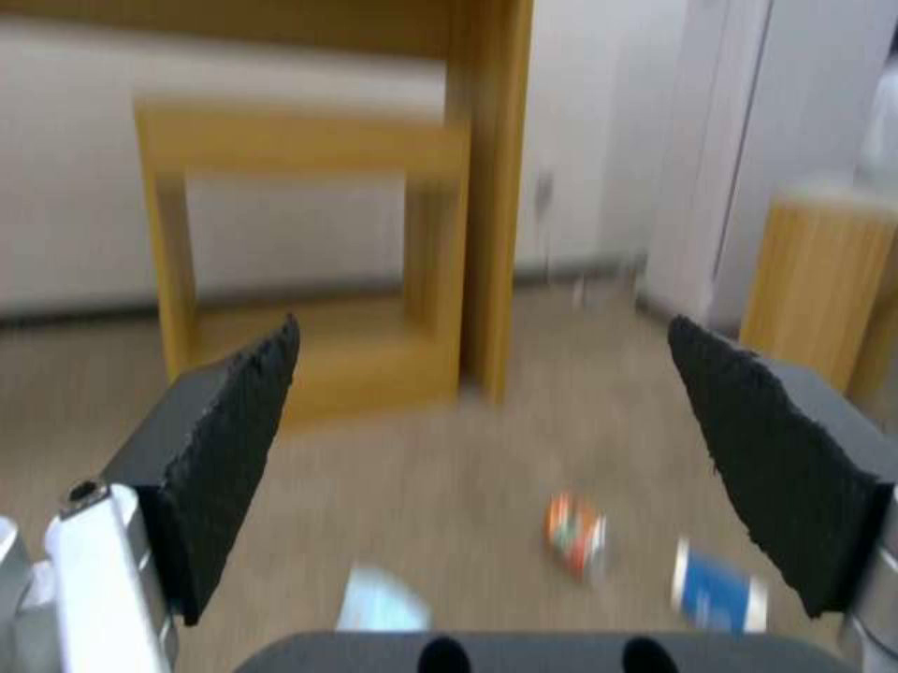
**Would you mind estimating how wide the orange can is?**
Close to 3.6 inches.

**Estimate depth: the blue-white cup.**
About 24.4 inches.

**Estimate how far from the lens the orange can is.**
It's about 27.2 inches away.

